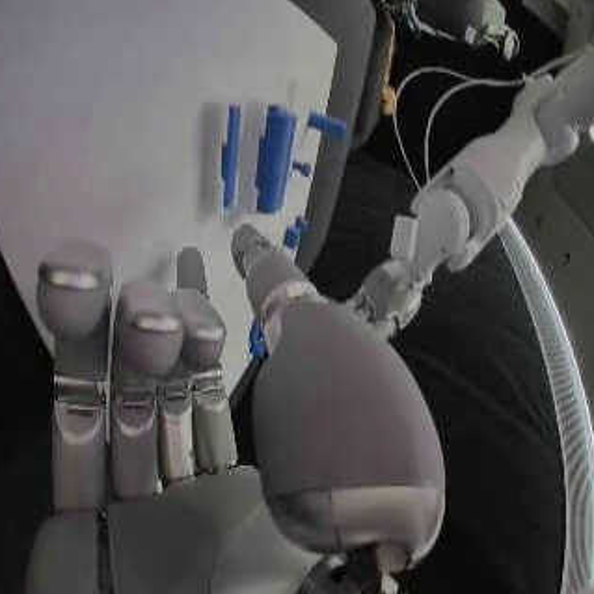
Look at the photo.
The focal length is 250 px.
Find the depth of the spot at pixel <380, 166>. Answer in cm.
The camera is 242.4 cm from the spot at pixel <380, 166>.
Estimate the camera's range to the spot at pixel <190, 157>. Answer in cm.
It's roughly 11.8 cm from the lens.
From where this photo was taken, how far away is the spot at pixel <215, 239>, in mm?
169 mm.
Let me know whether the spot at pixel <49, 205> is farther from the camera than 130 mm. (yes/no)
no
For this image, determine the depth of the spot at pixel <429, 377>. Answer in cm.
108.1 cm from the camera.
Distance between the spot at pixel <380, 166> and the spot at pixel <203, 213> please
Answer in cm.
Close to 265.8 cm.
